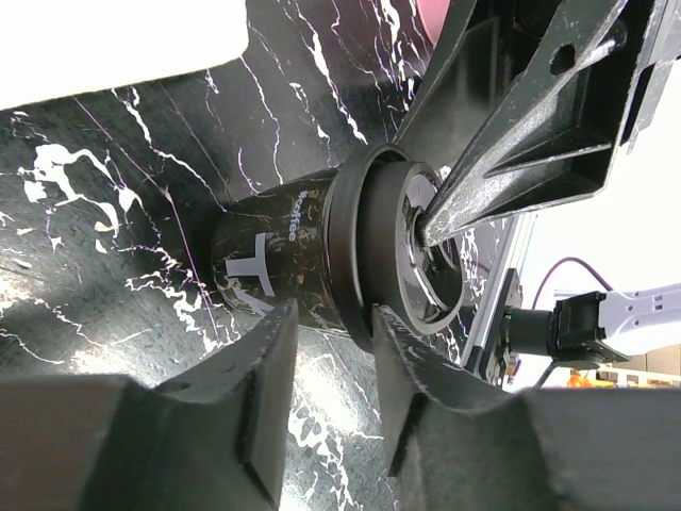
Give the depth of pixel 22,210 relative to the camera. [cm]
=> 15.1cm
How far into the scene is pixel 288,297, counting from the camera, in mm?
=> 168mm
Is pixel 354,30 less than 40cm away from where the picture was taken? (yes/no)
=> Yes
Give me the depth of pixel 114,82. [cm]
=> 16.0cm
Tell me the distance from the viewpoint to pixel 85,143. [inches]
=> 6.6in
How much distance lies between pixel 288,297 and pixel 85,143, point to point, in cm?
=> 10.5cm
